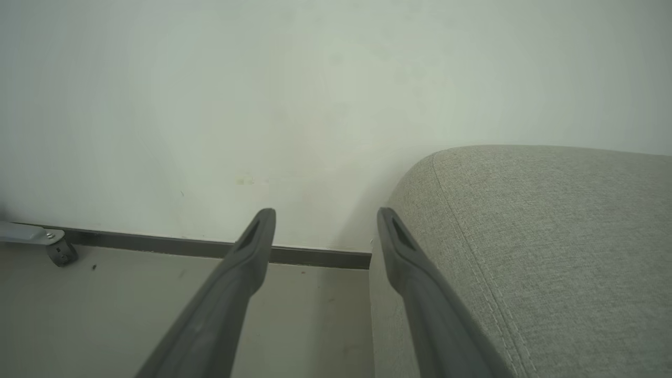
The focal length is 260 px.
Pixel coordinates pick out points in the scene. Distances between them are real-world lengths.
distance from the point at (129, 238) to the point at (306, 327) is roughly 44.0cm
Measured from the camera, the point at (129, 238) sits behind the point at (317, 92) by 21.3cm.
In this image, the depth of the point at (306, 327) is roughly 45.7cm.
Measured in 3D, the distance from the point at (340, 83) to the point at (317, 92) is 3.3cm.
